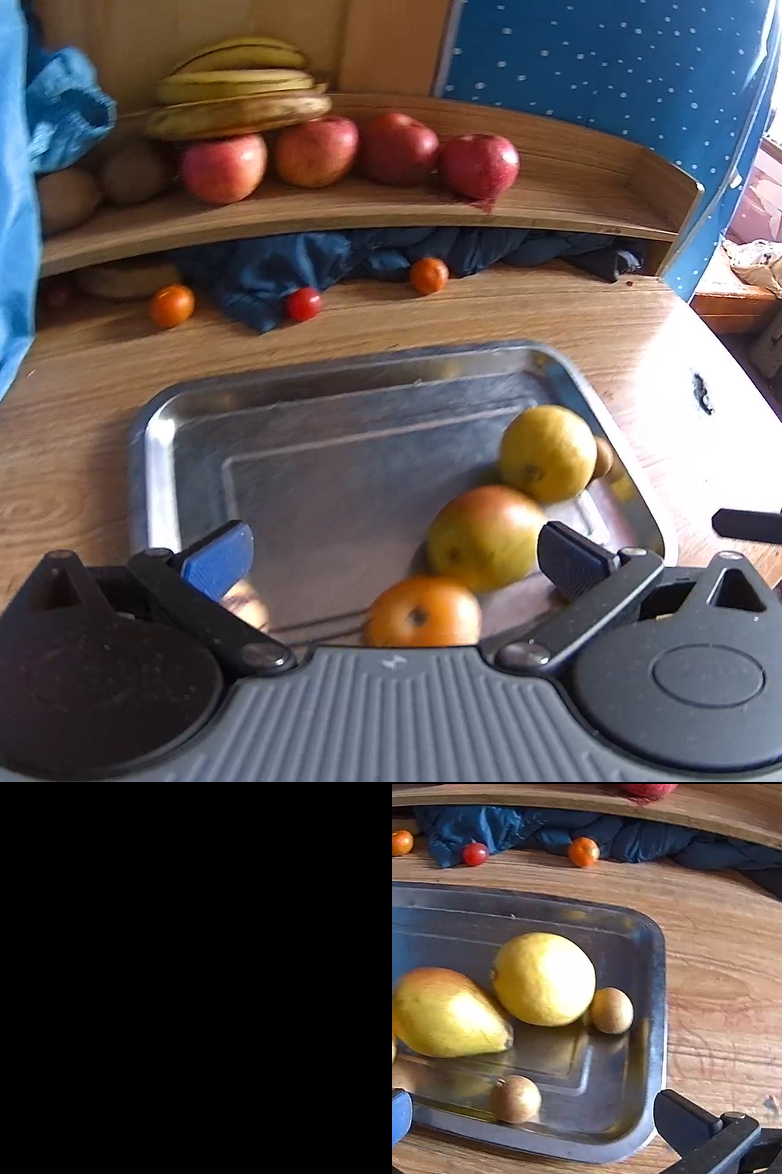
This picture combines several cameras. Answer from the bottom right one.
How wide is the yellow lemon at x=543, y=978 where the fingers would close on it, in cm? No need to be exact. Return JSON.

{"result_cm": 6}

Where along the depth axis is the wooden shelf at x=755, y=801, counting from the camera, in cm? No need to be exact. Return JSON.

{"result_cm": 34}

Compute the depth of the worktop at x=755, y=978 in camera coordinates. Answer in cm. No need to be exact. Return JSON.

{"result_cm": 27}

